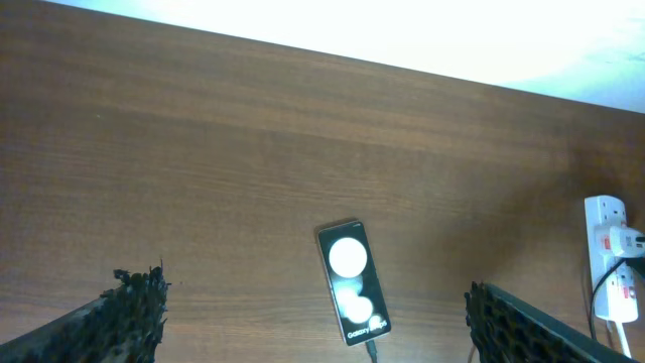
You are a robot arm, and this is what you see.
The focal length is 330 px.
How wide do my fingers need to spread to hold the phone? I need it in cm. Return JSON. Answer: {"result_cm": 7.1}
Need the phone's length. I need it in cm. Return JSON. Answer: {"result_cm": 16.5}
